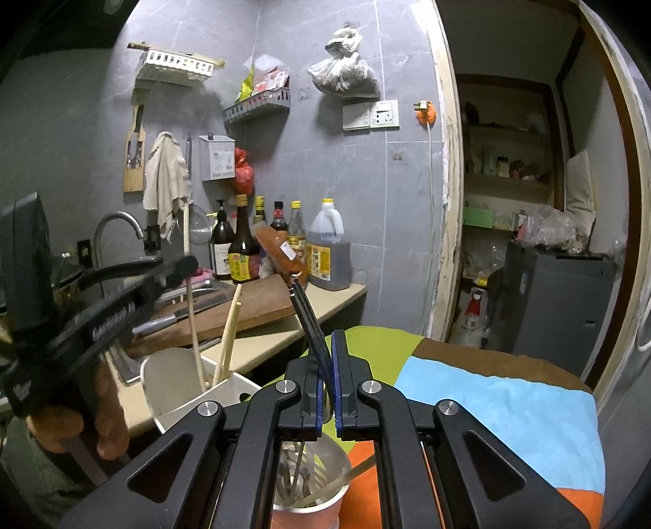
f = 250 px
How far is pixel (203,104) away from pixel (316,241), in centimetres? 65.8 centimeters.
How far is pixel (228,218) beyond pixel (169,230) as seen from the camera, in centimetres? 12.4 centimeters.
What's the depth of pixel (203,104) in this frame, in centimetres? 67.2 centimeters.
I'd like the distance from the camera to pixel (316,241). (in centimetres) 68.9 centimeters.
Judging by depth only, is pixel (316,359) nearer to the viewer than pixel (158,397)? Yes.
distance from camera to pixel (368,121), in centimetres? 60.2 centimeters.
